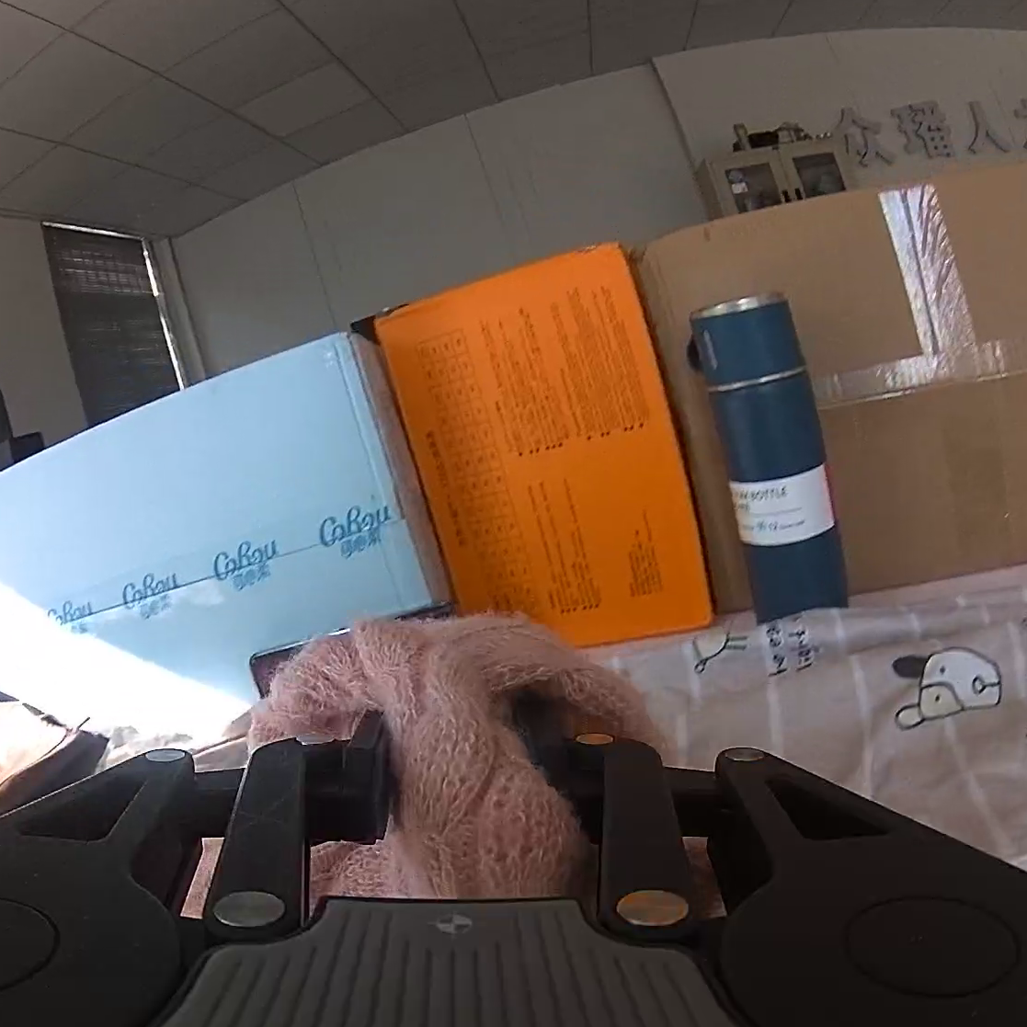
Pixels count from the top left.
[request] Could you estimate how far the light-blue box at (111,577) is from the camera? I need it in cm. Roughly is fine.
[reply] It's about 49 centimetres away.
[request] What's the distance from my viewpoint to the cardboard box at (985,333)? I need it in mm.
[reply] About 334 millimetres.
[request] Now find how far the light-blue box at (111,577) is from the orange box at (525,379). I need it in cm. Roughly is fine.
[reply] Roughly 35 centimetres in a straight line.
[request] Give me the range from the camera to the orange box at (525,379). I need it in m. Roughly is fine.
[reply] Looks like 0.47 metres.
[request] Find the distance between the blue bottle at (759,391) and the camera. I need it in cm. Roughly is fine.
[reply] That's 35 centimetres.
